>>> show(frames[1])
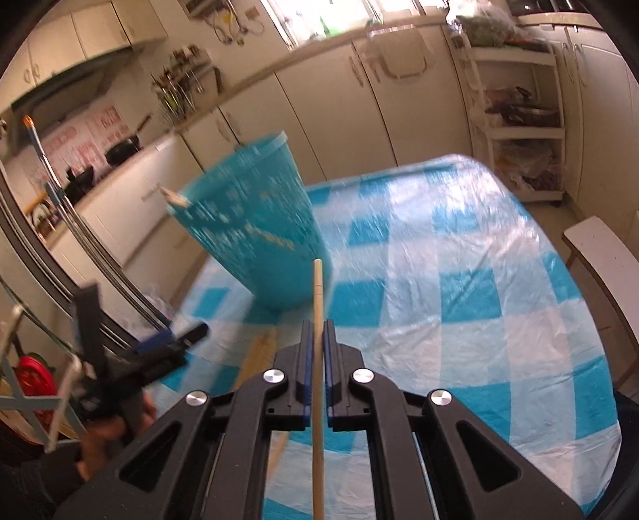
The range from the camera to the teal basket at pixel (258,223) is 196 mm.
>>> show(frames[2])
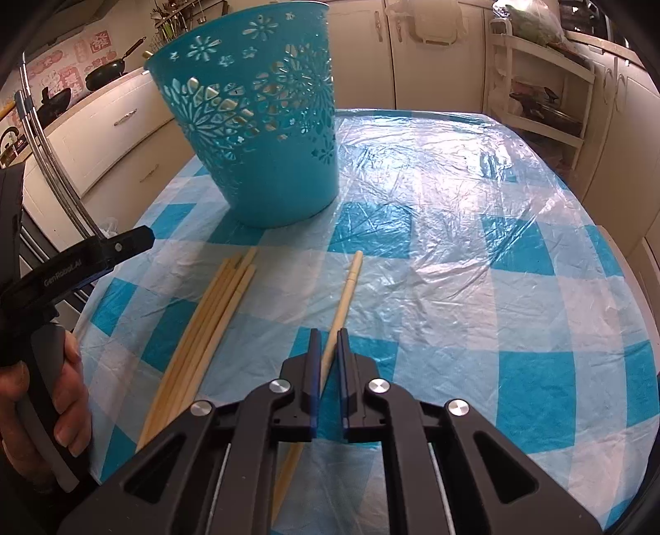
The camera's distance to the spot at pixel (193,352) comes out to 135 mm.
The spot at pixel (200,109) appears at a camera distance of 108 mm.
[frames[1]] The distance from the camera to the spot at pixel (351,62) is 763 mm.
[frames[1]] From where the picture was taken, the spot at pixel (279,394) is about 74 mm away.
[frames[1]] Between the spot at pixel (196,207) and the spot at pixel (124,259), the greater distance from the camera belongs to the spot at pixel (124,259).
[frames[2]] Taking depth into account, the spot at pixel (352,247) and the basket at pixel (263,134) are 94 mm apart.
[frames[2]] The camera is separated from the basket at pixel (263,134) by 130 mm.
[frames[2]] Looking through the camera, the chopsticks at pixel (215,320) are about 148 mm away.
